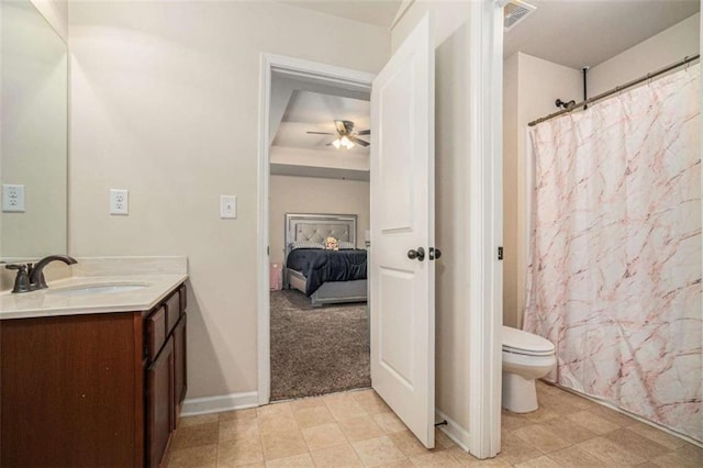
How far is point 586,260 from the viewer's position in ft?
6.88

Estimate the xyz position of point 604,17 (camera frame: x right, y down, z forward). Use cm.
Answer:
(161, -138, 205)

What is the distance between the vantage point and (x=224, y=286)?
1841 millimetres

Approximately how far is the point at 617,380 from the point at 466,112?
5.88ft

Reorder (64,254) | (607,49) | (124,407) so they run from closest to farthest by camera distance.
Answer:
(124,407) < (64,254) < (607,49)

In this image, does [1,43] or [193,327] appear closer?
[1,43]

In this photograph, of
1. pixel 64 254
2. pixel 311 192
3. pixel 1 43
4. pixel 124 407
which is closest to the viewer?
pixel 124 407

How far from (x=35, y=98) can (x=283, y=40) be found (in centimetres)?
126

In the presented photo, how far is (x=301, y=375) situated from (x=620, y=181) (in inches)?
93.5

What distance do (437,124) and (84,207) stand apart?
1.87m

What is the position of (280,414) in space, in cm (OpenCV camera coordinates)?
(-39, 100, 178)

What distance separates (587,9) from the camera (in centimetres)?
199

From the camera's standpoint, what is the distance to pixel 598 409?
73.9 inches

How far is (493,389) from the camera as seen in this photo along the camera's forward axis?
1.41m

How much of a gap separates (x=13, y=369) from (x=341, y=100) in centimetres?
345

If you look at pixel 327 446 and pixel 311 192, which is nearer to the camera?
pixel 327 446

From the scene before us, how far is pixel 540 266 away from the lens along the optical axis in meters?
2.36

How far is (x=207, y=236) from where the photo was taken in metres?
1.82

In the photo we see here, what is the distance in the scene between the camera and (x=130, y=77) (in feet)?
5.60

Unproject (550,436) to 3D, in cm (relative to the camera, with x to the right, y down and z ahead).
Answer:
(98, 100, 159)

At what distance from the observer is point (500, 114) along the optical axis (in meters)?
1.43

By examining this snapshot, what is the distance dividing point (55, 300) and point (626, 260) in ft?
8.78
